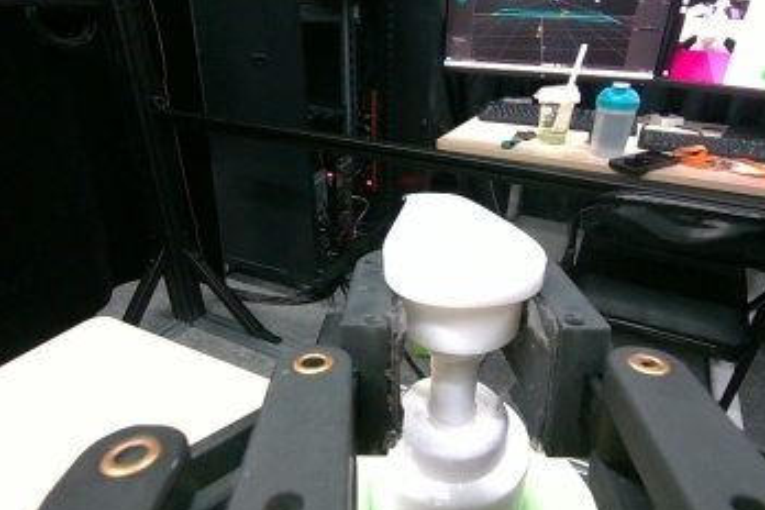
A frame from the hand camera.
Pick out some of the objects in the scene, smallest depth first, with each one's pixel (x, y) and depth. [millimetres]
black smartphone: [640, 163], 1020 mm
blue shaker bottle: [616, 108], 1021 mm
clear plastic cup: [557, 104], 1134 mm
black computer keyboard: [495, 111], 1419 mm

